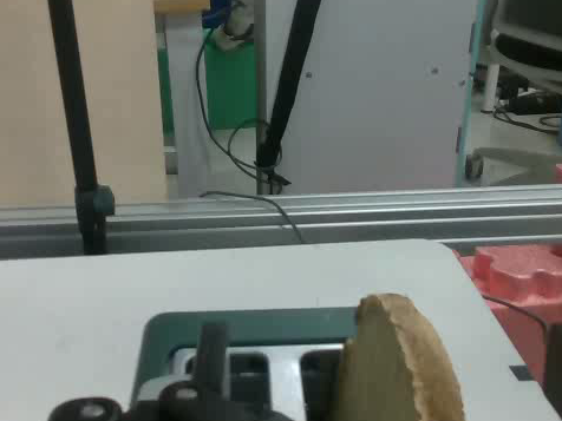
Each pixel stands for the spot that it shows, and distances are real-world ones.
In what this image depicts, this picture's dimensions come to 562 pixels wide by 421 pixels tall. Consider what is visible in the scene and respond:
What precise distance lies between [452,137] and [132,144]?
491mm

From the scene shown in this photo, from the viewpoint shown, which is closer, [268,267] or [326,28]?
[268,267]

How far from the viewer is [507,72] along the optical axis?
3004 mm

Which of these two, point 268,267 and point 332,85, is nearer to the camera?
point 268,267

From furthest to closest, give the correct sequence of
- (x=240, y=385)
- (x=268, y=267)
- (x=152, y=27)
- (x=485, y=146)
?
1. (x=485, y=146)
2. (x=152, y=27)
3. (x=268, y=267)
4. (x=240, y=385)

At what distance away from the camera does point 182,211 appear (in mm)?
881

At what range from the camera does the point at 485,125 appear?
264.0 centimetres

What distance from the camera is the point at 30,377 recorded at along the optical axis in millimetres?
536

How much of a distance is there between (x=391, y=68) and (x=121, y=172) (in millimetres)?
417

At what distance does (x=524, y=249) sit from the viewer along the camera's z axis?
1.111m

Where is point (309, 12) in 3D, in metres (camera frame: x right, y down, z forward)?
(0.038, -0.264, 0.953)

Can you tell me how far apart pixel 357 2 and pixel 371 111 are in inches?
6.36

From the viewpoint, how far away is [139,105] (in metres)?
0.911

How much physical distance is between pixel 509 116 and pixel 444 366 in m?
2.679

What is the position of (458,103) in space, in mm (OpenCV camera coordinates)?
(265, -161, 1079)

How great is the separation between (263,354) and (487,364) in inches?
11.80

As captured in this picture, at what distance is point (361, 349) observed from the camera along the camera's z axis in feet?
0.891

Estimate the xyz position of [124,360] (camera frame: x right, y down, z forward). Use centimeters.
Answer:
(-12.2, 11.7, 55.4)

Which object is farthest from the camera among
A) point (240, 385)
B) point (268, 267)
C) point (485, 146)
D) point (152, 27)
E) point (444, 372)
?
point (485, 146)

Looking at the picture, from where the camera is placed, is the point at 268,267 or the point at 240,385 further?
the point at 268,267

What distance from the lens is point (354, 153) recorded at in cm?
110.1

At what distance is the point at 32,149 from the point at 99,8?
19.9 centimetres

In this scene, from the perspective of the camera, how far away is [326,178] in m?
1.116
